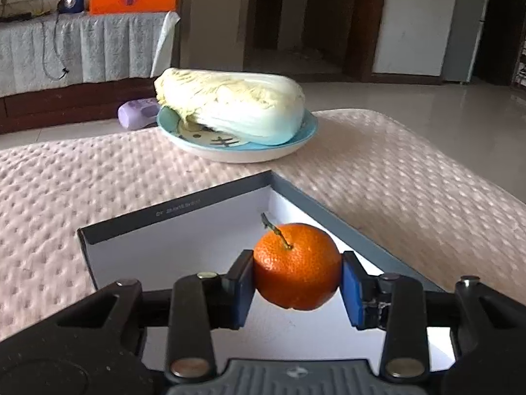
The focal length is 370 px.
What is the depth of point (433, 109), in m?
2.45
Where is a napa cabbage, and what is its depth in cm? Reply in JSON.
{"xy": [231, 102], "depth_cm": 41.3}
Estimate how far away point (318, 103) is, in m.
2.22
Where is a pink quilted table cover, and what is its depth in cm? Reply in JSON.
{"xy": [422, 180], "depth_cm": 42.3}
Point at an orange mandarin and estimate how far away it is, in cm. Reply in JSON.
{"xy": [296, 266], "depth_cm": 12.7}
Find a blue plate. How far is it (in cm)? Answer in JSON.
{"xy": [299, 139], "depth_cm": 43.7}
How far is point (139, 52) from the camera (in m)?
1.47
